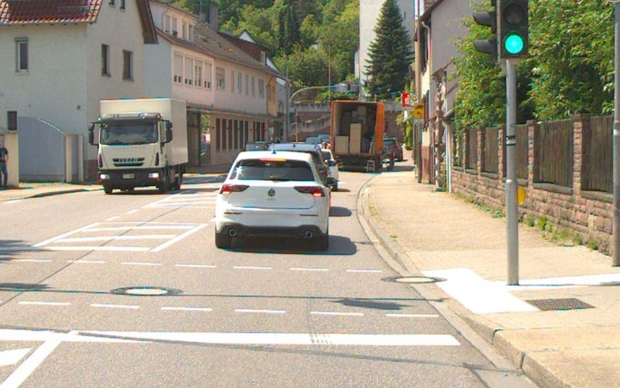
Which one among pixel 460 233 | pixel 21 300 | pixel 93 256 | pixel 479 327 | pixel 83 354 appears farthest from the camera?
pixel 460 233

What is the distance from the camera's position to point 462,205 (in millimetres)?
27855

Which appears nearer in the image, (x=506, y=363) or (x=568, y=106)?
(x=506, y=363)

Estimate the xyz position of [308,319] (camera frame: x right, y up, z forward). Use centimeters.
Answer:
(-1, -106, 1035)

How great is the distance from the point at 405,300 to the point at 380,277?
83.0 inches

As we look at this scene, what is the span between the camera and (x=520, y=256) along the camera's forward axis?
609 inches

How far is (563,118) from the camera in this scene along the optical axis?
19.0m

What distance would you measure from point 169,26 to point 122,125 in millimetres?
28712

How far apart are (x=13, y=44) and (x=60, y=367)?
149 feet

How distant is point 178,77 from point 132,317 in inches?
2221

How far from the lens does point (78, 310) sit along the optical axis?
1082 cm

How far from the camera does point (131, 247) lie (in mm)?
16949

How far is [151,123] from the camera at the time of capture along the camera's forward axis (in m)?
39.5

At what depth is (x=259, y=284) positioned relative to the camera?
1282 centimetres

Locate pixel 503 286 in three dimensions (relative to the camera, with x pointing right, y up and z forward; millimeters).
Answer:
(2092, -947, 12542)

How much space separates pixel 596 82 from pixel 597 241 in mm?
4709

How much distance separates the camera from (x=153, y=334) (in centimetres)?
944

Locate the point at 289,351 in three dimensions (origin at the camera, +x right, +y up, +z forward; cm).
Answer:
(-16, -114, 874)

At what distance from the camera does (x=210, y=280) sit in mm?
13134

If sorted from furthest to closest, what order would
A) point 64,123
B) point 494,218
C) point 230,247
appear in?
point 64,123 > point 494,218 > point 230,247

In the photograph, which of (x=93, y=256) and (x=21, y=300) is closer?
(x=21, y=300)

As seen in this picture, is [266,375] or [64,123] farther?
[64,123]

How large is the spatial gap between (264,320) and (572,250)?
6.95 meters
